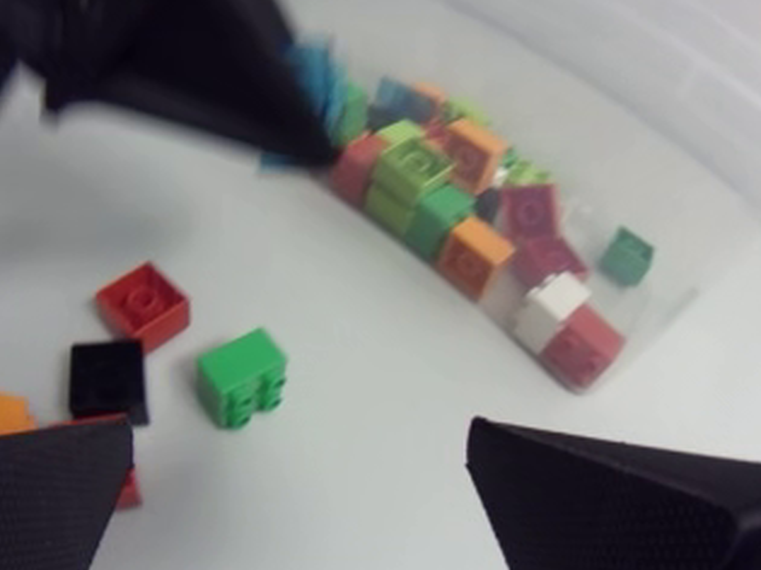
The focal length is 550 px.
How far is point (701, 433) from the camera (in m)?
0.253
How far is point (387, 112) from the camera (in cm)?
26.7
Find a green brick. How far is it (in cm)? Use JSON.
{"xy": [443, 208], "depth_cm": 27.5}
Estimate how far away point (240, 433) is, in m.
0.227
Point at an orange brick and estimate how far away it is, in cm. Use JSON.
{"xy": [477, 254], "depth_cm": 27.1}
